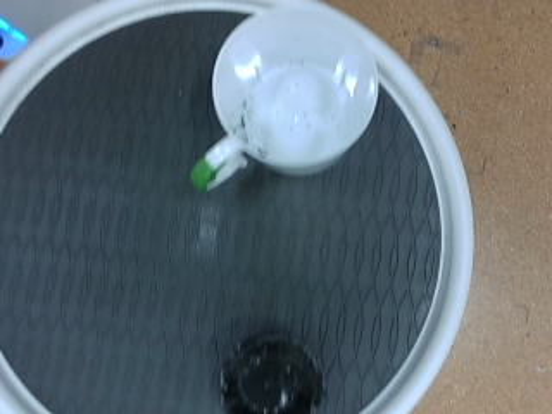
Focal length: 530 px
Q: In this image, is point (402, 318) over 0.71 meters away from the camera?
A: no
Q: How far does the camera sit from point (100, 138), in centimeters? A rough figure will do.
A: ~31 centimeters
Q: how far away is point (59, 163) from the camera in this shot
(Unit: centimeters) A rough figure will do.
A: ~31 centimeters
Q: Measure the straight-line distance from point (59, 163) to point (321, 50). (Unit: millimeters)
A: ~167 millimeters
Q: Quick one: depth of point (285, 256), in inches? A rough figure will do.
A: ~12 inches
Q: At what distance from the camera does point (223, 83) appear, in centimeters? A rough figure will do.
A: ~25 centimeters
